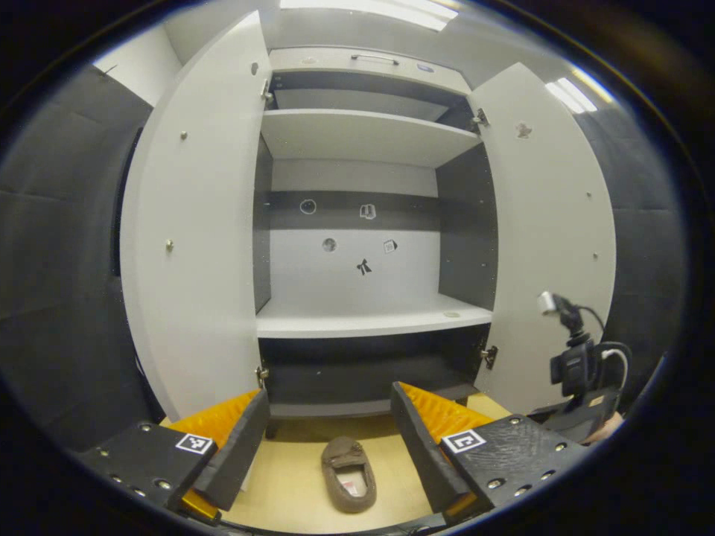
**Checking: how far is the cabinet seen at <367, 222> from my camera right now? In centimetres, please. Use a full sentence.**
The camera sees the cabinet seen at <367, 222> at a depth of 60.4 cm.

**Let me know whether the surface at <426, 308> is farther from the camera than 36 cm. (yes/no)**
yes

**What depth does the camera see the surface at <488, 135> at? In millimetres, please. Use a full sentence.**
The surface at <488, 135> is at a depth of 390 mm.

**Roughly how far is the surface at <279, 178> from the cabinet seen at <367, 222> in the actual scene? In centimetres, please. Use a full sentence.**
Taking depth into account, the surface at <279, 178> and the cabinet seen at <367, 222> are 26.5 cm apart.

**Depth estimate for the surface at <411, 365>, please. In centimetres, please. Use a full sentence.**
The surface at <411, 365> is at a depth of 56.0 cm.

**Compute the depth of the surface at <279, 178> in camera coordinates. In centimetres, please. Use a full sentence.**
The surface at <279, 178> sits 55.2 cm from the camera.

